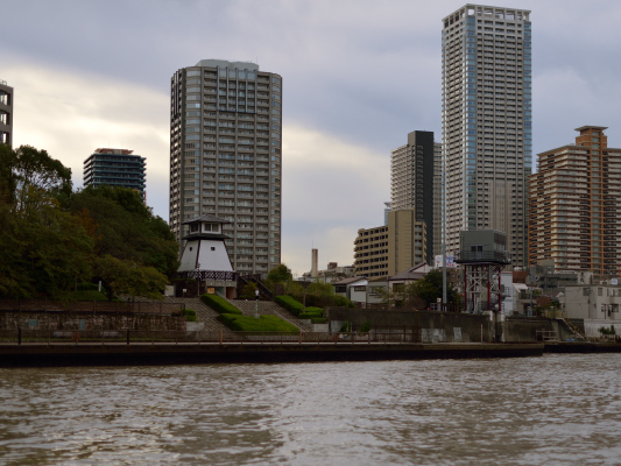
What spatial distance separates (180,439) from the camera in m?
28.4

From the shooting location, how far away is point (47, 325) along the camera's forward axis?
71.0 meters

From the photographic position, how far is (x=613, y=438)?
1168 inches

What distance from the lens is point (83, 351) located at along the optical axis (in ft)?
196

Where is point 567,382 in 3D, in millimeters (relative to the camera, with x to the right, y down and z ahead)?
(16522, 9612, 53317)

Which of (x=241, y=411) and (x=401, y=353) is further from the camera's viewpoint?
(x=401, y=353)

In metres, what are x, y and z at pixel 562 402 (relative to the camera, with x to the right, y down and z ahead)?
(12.44, 8.38, 41.07)

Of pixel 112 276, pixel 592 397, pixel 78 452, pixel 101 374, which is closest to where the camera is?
pixel 78 452

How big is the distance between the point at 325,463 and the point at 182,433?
6.99 meters

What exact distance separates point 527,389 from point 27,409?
27.0 metres

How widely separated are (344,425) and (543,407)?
11.7 metres

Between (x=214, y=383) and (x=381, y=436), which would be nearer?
(x=381, y=436)

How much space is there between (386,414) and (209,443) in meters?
10.4

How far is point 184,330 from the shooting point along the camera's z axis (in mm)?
78690

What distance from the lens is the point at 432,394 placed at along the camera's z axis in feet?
144

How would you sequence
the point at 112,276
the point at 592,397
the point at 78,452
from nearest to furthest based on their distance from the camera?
the point at 78,452
the point at 592,397
the point at 112,276

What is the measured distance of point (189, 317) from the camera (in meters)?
79.4

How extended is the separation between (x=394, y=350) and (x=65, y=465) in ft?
181

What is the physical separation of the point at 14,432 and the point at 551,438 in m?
18.7

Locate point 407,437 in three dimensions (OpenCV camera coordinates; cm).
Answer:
(340, 720, 2948)

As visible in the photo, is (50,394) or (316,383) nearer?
(50,394)

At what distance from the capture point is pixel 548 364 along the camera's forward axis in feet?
246

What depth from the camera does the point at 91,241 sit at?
248 ft
